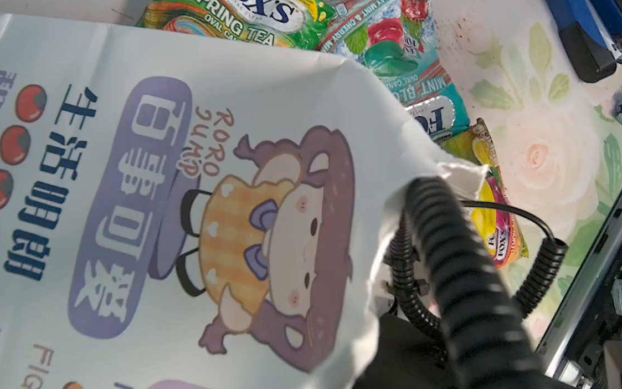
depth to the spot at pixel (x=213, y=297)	13.0 cm
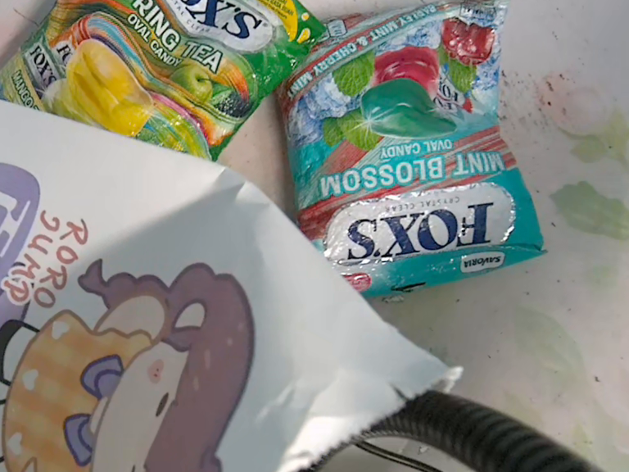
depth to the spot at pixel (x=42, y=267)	11.9 cm
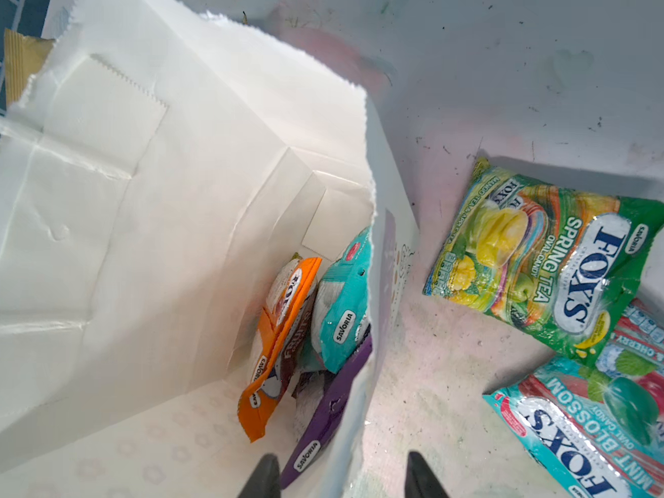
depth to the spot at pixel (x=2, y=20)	55.8 cm
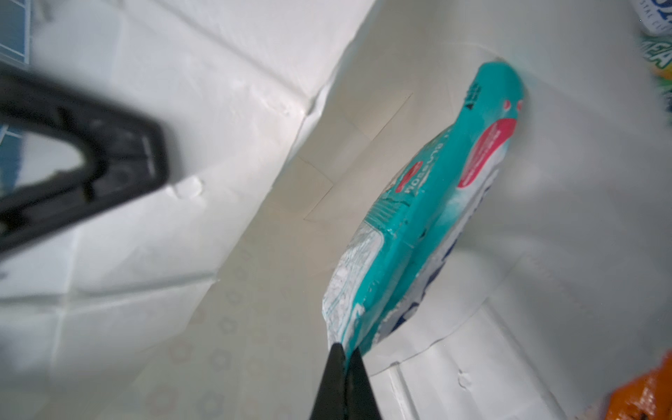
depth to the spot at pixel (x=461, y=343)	18.9 cm
